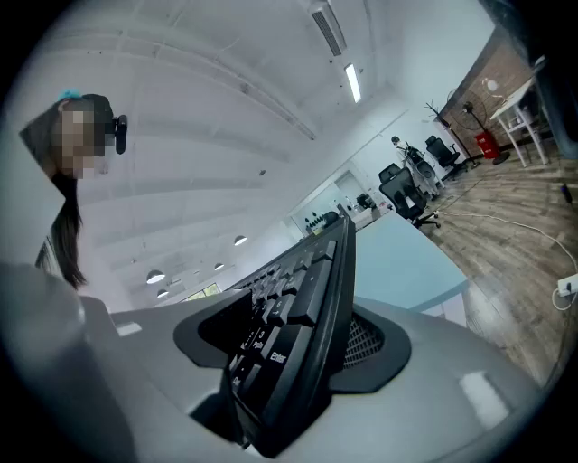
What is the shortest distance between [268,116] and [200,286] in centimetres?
790.5

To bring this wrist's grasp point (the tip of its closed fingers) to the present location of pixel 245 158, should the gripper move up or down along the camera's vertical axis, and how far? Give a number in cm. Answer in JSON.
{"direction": "up", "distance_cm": 186.1}

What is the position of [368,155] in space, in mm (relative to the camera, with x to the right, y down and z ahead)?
(2034, -1880, 3044)

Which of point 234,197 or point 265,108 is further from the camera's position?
point 234,197

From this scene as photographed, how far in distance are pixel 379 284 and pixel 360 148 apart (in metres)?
3.82

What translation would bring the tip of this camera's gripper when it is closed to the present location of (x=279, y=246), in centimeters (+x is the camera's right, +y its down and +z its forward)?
(-41.9, 72.2, 528.3)

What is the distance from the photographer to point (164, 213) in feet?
9.62

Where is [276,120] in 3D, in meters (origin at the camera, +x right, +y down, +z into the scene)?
(-0.313, -2.484, 2.712)

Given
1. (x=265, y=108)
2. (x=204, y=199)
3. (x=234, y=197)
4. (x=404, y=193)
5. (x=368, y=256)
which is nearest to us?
(x=368, y=256)

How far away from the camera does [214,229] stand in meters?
5.06

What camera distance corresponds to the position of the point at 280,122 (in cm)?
281.3

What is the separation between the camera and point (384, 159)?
2.85 meters

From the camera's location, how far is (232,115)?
2057 millimetres

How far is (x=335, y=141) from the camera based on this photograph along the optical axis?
3277mm

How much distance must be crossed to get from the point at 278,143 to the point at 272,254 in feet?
13.53

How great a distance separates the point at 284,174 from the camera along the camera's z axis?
4392 mm

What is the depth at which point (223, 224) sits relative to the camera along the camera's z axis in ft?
17.14

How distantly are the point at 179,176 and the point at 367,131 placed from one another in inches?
183.29

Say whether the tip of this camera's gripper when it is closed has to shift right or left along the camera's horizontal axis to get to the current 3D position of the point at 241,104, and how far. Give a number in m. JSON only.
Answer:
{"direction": "left", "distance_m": 0.896}

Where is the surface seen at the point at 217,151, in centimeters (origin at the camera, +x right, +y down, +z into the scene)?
(-163.2, -168.9, 261.3)

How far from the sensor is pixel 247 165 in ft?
11.55

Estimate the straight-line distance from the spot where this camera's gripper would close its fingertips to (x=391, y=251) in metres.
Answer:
0.58

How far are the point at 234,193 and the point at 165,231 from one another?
2538 mm

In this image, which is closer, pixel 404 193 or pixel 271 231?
pixel 404 193

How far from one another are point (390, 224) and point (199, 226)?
5.26 meters

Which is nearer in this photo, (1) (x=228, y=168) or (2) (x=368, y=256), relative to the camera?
(2) (x=368, y=256)

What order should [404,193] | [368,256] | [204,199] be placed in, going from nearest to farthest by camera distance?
[368,256]
[404,193]
[204,199]
